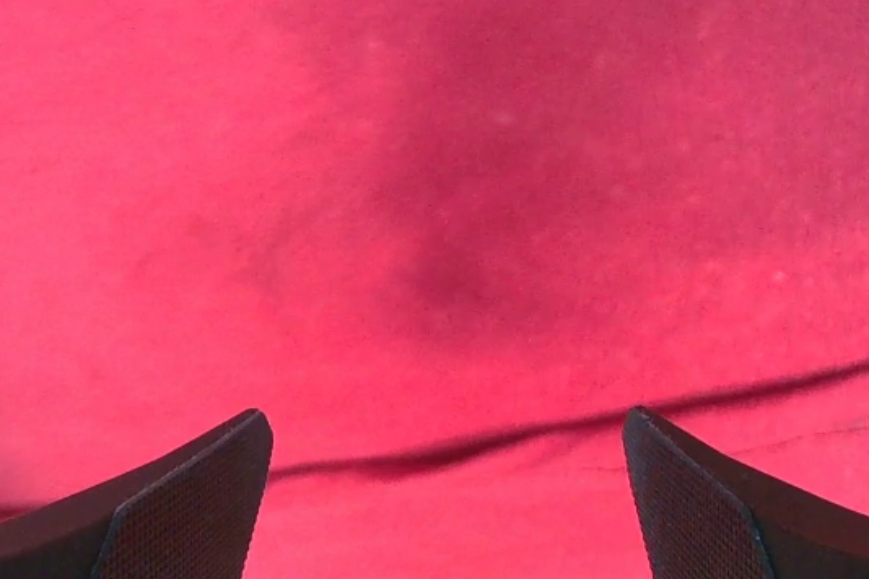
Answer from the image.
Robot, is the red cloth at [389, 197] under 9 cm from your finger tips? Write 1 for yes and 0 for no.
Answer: 1
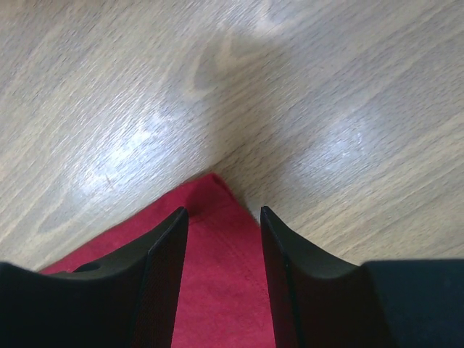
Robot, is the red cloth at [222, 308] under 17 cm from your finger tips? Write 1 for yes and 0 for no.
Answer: 1
